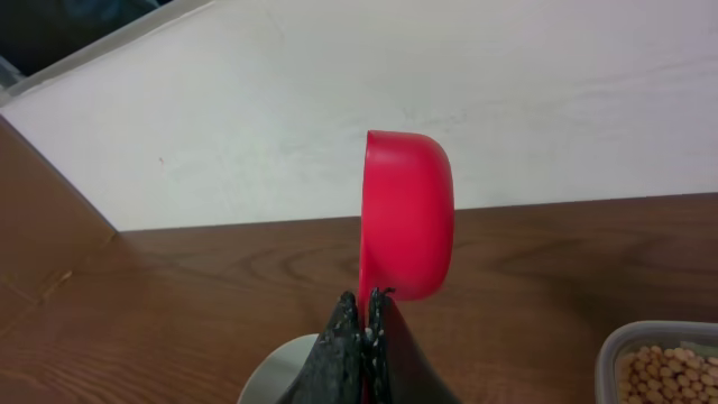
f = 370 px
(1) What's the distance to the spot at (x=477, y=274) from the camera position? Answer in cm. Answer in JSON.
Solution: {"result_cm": 43.2}
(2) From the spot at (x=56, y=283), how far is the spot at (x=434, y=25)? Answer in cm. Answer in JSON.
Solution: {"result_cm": 95.6}
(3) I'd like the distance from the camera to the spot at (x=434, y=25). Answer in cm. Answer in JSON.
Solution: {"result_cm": 39.0}
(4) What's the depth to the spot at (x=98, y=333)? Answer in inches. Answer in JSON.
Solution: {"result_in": 24.2}
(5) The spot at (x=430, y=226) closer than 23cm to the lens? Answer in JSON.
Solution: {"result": true}
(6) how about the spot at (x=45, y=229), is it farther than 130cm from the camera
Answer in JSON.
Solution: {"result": false}
